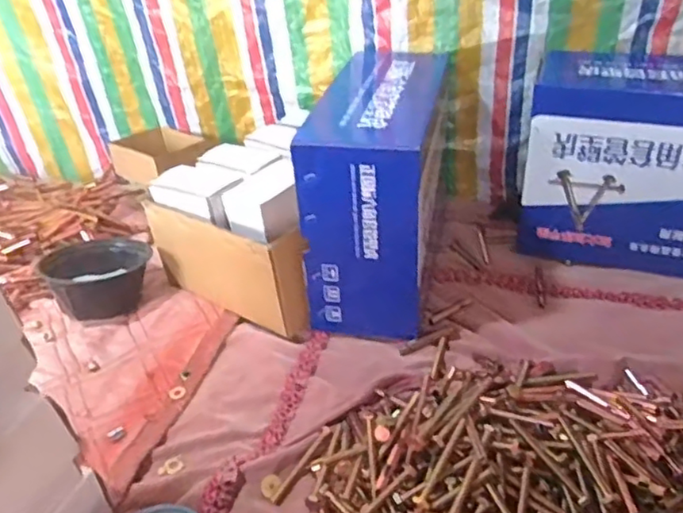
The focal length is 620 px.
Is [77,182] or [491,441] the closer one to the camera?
[491,441]

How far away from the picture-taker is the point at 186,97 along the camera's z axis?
4.015 feet

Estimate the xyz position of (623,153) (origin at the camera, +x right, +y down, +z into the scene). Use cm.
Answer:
(41.4, -15.1, 88.4)

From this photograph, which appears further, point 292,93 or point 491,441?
point 292,93

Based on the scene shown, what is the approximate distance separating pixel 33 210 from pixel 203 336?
0.480m

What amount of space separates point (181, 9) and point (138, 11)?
95mm

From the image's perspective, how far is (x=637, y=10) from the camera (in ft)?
3.030

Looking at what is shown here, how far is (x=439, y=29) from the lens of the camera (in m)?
1.017

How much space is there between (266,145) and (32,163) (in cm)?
73.2

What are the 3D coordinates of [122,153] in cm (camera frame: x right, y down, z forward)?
(-40.8, -19.3, 117.1)

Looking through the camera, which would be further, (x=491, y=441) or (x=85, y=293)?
(x=85, y=293)

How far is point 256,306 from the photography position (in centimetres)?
91.5

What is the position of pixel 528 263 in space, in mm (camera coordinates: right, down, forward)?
(316, 11, 1025)

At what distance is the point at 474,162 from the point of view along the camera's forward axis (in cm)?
114.8

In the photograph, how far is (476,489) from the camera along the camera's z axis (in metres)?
0.602

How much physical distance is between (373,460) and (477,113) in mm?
681

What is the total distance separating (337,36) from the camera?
1.071 m

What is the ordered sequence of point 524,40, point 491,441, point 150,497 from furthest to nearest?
point 524,40 > point 150,497 > point 491,441

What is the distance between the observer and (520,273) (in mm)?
1000

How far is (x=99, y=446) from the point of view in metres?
0.758

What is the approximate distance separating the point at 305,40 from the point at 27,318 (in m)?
0.649

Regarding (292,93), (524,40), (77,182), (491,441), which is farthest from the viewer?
(77,182)

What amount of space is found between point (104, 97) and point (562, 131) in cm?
91.9
